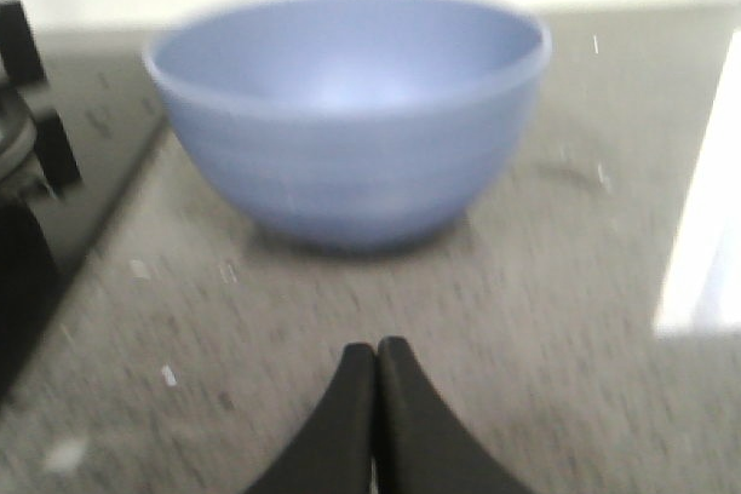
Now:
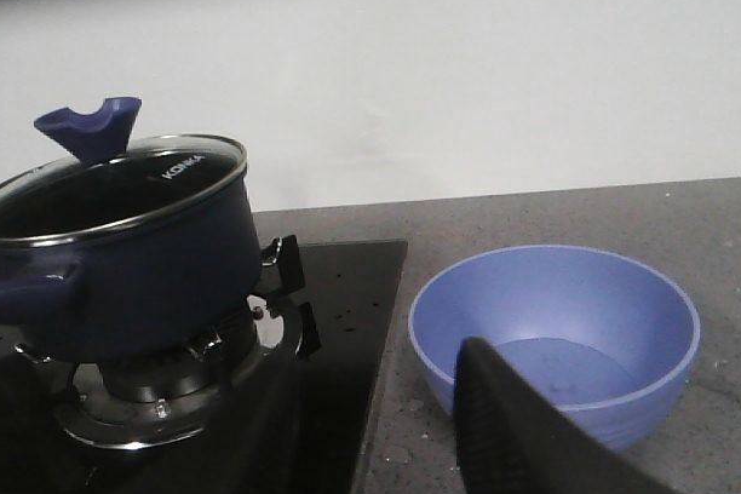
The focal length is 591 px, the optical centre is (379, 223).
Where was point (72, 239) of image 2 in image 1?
out of view
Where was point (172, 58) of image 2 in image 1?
out of view
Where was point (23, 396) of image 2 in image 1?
out of view
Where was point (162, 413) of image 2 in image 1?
out of view
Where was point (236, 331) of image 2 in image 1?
out of view
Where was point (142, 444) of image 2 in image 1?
out of view
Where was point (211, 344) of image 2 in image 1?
out of view
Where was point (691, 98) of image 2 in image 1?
out of view
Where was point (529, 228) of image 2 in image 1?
hidden
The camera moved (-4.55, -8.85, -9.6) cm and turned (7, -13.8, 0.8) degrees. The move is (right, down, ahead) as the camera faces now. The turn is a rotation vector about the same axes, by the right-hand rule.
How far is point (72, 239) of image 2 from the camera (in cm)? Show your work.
In image 1: out of view, so can't triangulate
Depth ≈ 30.7 cm
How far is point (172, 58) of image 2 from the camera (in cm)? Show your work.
In image 1: out of view, so can't triangulate
Depth ≈ 63.9 cm
